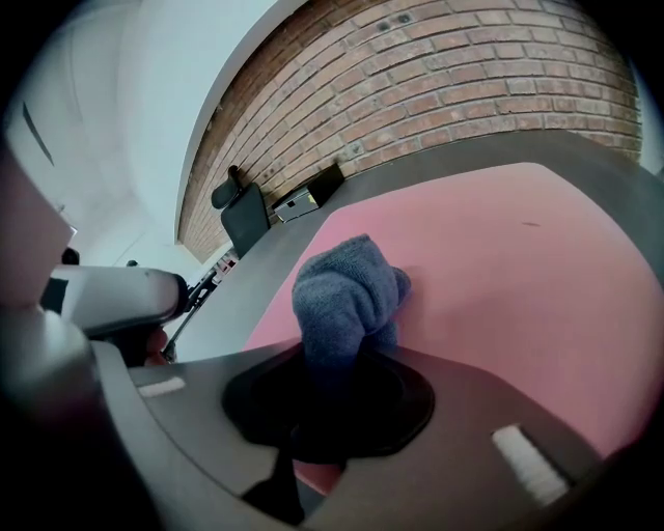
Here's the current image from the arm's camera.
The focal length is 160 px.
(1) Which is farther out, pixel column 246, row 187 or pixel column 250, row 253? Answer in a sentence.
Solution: I'd go with pixel column 246, row 187.
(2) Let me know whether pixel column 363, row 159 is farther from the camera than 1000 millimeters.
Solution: No
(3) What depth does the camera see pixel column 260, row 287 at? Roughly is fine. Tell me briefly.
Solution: 284 millimeters from the camera.
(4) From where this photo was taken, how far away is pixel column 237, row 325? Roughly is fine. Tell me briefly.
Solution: Estimated at 230 millimeters.
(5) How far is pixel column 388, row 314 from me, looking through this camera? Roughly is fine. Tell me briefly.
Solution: 96 millimeters or so.
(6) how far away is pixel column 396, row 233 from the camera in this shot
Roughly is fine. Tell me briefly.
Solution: Looks like 193 millimeters.
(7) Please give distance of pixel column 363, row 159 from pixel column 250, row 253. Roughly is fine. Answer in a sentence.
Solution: That's roughly 555 millimeters.
